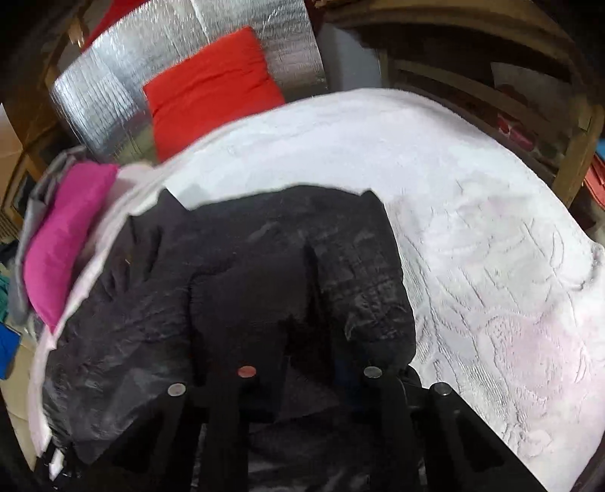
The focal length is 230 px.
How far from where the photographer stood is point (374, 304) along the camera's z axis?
0.125m

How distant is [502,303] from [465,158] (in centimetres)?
19.0

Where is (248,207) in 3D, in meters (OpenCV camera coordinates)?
(-0.055, -0.056, 0.215)

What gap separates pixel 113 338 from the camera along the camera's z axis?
0.588 feet

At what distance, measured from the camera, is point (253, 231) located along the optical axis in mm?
193

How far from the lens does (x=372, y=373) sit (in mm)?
72

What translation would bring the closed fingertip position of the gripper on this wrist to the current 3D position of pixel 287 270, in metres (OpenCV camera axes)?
(-0.013, -0.034, 0.023)

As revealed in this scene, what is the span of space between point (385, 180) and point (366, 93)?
34.6cm

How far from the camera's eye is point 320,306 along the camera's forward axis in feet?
0.434

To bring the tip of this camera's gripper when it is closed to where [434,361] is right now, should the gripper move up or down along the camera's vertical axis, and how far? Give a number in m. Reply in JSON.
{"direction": "down", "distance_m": 0.027}

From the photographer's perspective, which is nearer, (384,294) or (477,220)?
(384,294)

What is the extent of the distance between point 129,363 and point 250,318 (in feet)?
0.460

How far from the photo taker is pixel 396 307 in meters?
0.123

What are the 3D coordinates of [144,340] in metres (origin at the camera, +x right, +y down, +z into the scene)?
(-0.146, 0.068, 0.167)

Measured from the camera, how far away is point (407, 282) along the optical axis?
0.164 m

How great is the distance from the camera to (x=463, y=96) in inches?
19.44

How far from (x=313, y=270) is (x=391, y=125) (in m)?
0.283

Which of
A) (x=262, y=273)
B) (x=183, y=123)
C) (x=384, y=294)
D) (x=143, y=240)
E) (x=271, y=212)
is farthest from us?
(x=183, y=123)

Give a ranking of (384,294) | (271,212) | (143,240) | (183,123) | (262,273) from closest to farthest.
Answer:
(384,294) < (262,273) < (271,212) < (143,240) < (183,123)

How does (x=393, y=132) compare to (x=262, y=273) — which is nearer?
(x=262, y=273)

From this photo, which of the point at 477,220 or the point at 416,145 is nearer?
the point at 477,220

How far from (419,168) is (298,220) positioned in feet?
0.512

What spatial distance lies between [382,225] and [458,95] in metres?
0.807

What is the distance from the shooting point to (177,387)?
0.064 metres

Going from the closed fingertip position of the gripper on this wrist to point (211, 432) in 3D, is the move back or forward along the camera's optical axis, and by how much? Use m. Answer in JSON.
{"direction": "back", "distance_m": 0.081}

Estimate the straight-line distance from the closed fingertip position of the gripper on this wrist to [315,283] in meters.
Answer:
0.028

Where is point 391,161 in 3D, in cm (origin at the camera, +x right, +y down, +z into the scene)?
(9.8, -12.0, 23.6)
